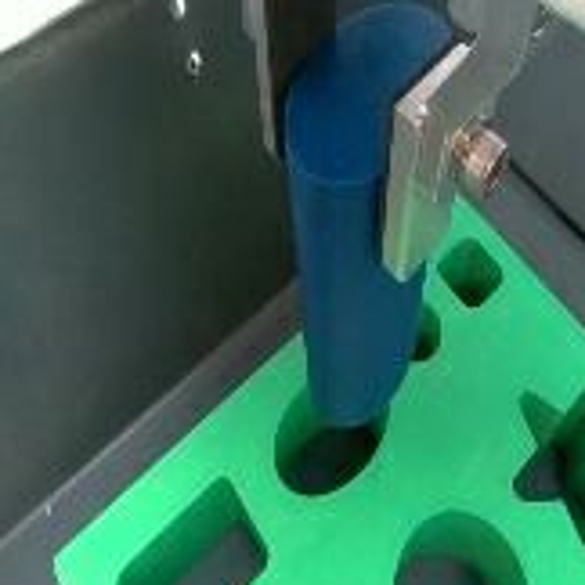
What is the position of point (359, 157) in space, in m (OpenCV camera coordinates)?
(0.015, -0.023, 0.128)

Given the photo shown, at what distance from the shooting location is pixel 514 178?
361 millimetres

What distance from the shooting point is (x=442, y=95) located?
0.108 meters

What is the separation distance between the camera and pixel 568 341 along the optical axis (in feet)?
0.836

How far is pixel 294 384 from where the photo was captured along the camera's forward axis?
0.831 feet

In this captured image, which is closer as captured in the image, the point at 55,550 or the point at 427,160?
the point at 427,160

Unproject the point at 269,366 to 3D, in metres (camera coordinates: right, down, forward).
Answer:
(-0.010, 0.025, 0.257)

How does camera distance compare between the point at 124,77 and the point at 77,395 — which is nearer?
the point at 124,77

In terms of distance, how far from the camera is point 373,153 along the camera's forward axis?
128mm

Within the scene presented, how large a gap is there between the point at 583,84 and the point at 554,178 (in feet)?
0.148

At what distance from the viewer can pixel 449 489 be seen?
229 millimetres

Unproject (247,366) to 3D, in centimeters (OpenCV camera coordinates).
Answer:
(-2.4, 3.1, 31.3)

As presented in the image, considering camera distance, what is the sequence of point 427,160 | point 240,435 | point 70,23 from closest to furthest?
1. point 427,160
2. point 70,23
3. point 240,435

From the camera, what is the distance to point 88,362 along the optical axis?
274 millimetres

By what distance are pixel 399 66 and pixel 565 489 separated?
20.9cm

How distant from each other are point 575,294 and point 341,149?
0.249 metres

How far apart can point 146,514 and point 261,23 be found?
0.528ft

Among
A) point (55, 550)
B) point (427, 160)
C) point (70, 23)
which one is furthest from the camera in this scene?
point (55, 550)

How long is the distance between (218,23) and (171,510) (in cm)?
15.9

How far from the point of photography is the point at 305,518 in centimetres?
22.8

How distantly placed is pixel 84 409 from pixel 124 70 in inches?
4.93

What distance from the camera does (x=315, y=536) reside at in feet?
0.737

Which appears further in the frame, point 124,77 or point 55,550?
point 55,550
